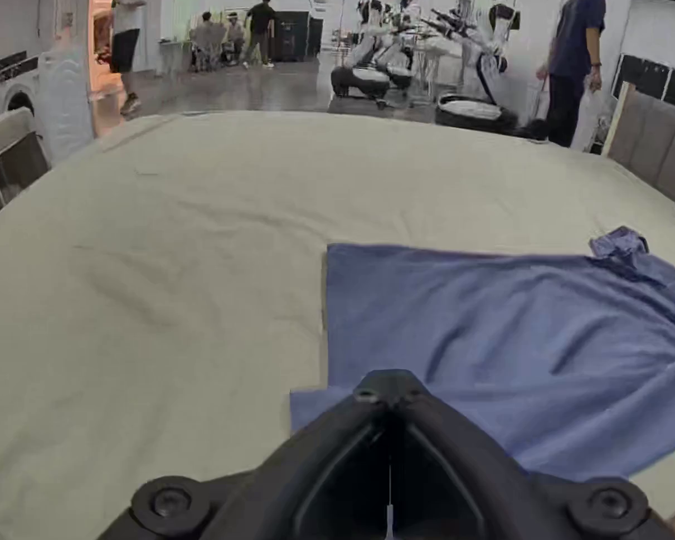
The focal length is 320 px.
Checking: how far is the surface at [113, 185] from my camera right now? 512 mm
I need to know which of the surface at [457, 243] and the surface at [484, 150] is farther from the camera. the surface at [484, 150]
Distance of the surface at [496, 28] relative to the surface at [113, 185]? 2605 mm
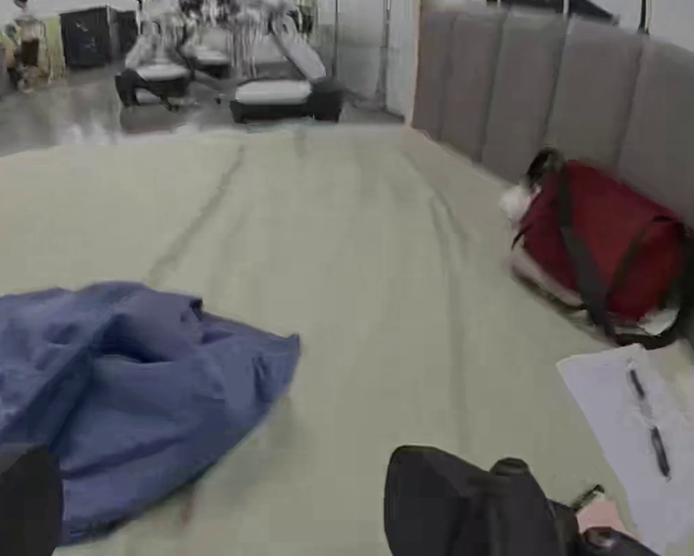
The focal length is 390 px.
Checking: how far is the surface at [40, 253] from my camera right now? 380 mm
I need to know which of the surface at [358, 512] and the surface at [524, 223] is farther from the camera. the surface at [524, 223]
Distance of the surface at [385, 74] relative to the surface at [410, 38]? 448 mm
